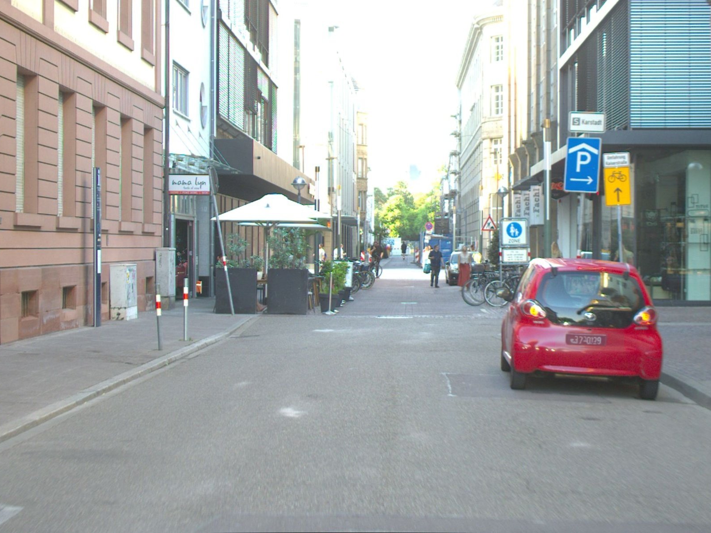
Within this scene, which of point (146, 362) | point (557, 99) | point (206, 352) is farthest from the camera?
point (557, 99)

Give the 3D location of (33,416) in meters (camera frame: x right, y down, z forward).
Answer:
(-2.97, 1.37, 14.02)

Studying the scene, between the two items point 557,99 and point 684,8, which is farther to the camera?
point 557,99

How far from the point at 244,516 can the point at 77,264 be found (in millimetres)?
17268

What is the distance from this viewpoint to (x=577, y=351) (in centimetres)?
1616

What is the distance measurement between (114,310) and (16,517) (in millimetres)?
19732

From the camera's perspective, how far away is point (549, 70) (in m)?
65.0

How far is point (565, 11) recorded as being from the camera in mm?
59952

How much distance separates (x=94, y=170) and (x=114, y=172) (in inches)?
87.2

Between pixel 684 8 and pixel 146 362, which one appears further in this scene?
pixel 684 8

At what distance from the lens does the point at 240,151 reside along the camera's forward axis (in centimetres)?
4453

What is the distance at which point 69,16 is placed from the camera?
25.2m

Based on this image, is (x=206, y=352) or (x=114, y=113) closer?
(x=206, y=352)

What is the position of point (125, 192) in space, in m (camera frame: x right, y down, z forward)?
(-4.50, -1.44, 29.66)

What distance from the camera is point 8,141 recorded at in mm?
21413

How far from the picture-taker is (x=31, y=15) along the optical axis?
2225 cm

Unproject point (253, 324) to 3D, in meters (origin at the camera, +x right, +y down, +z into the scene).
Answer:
(-2.03, 1.14, 30.23)

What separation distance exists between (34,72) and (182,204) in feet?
49.0

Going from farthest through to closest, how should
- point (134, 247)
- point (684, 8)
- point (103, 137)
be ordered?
point (684, 8), point (134, 247), point (103, 137)

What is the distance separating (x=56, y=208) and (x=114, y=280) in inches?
178

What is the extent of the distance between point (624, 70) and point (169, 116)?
1248cm

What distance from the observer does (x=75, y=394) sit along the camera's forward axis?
52.3 ft

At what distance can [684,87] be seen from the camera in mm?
36358
